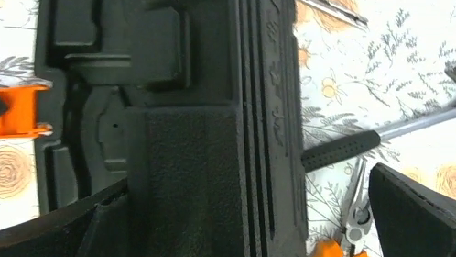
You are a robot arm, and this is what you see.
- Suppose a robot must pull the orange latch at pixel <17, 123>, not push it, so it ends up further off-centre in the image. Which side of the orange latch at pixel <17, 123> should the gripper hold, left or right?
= left
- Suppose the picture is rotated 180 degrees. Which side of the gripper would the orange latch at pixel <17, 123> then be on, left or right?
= right
